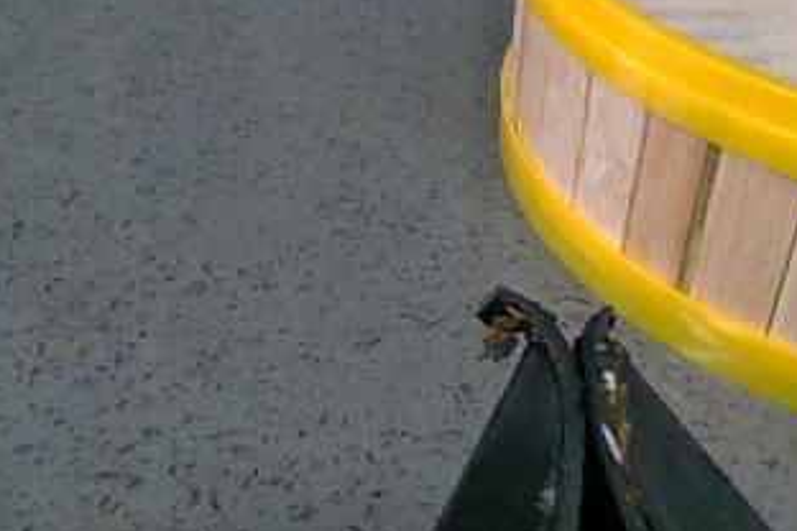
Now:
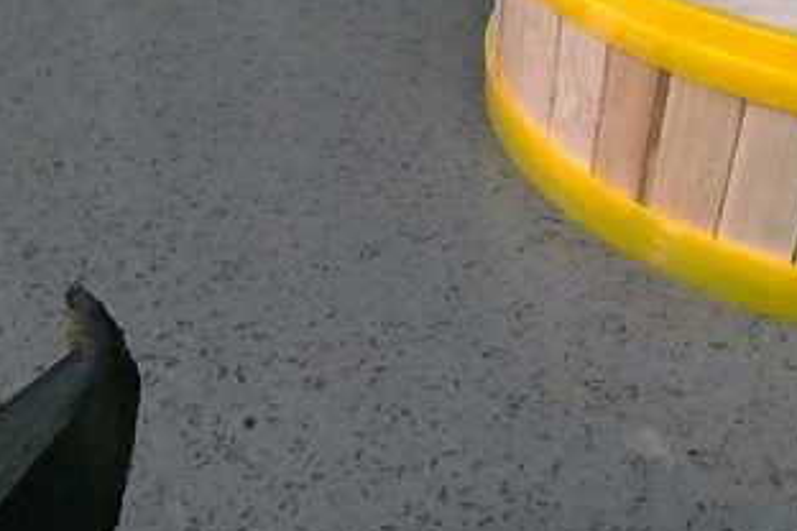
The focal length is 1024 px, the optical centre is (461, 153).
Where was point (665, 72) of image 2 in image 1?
[714, 147]
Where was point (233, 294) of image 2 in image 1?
[210, 394]
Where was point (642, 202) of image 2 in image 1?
[682, 289]
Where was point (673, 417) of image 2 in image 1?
out of view
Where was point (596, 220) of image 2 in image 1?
[627, 304]
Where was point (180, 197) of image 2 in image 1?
[153, 268]
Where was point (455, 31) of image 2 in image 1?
[467, 65]
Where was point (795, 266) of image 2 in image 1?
out of view
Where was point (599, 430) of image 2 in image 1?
out of view
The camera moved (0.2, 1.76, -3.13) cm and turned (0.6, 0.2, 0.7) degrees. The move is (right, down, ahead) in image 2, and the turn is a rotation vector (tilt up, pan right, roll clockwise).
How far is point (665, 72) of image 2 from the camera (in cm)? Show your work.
In image 1: (714, 147)
Lens distortion: small
With the camera's turn undone = (714, 147) rotated by (-0.6, -0.2, -0.7) degrees = (710, 155)
Disparity in y = 155 - 72 = 83 px
Pixels from centre = 155 - 153 = 2 px
Depth = (focal length · move down - pixels from centre · move ahead) / disparity = (1024 · 1.76 - 2 · (-3.13)) / 83 = (1802.24 - (-6.26)) / 83 = 1808.5 / 83 = 21.8 cm
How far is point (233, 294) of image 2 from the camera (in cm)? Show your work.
In image 1: (210, 394)
Lens distortion: small
With the camera's turn undone = (210, 394) rotated by (-0.6, -0.2, -0.7) degrees = (209, 409)
Disparity in y = 409 - 294 = 115 px
Pixels from centre = 409 - 153 = 256 px
Depth = (focal length · move down - pixels from centre · move ahead) / disparity = (1024 · 1.76 - 256 · (-3.13)) / 115 = (1802.24 - (-801.28)) / 115 = 2603.52 / 115 = 22.6 cm
